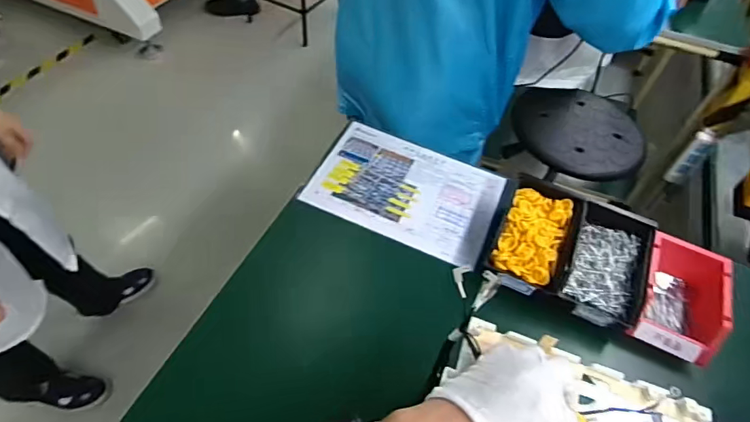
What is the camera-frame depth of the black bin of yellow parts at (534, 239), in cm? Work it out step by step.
Edge pixels: (554, 184), (518, 279)
Physical span parallel to the image plane ~ 15.2 cm
Span in the image = sqrt((554 - 518)**2 + (279 - 184)**2) = 102 px
Focal length ~ 470 px
Distance = focal length * physical span / span in the image = 470 * 15.2 / 102 = 70.0 cm
